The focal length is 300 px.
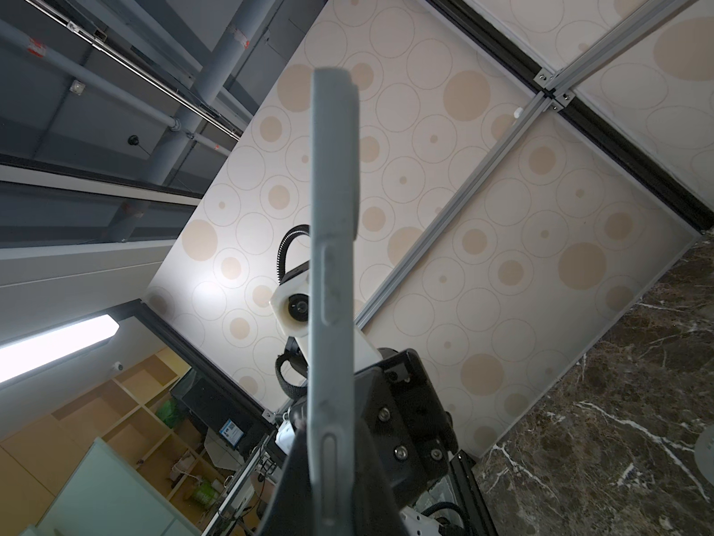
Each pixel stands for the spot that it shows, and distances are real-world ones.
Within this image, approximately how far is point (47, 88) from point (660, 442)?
3.23 metres

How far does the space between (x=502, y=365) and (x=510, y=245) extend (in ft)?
0.92

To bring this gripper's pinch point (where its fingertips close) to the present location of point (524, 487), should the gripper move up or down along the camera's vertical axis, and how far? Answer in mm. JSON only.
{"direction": "down", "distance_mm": 351}

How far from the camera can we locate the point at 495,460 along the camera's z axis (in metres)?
0.71

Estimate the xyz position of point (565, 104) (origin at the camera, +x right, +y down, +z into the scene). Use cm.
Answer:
(44.3, -32.7, 67.7)

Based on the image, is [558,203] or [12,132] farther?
[12,132]

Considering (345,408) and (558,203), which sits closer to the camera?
(345,408)

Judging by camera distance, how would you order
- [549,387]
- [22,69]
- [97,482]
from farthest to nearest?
1. [97,482]
2. [22,69]
3. [549,387]

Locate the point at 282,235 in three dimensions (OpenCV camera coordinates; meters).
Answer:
(-0.197, -0.079, 0.769)

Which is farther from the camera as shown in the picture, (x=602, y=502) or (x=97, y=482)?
(x=97, y=482)

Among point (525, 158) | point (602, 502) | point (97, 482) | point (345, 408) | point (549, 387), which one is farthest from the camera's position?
point (97, 482)

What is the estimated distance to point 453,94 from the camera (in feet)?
2.34

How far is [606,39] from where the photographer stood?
0.52 m

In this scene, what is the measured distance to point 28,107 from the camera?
1843 mm

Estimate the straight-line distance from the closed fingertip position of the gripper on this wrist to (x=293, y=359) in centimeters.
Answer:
20.7

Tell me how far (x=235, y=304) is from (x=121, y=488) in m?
2.38

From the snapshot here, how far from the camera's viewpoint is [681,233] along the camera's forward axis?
73.0 cm

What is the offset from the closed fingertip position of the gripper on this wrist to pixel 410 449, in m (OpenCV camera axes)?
(0.039, 0.053, 0.091)

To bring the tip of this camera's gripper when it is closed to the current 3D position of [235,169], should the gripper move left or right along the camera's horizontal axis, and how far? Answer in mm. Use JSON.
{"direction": "left", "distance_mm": 308}

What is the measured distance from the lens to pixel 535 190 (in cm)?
73.2

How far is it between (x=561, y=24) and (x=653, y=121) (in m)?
0.25

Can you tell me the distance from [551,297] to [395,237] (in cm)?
39.5

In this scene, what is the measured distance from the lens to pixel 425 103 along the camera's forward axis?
0.72m

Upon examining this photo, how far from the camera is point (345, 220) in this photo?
0.217 feet

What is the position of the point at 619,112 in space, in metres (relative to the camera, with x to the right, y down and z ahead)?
(0.526, -0.293, 0.648)

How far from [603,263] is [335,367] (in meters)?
0.89

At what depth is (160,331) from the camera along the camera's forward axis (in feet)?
2.57
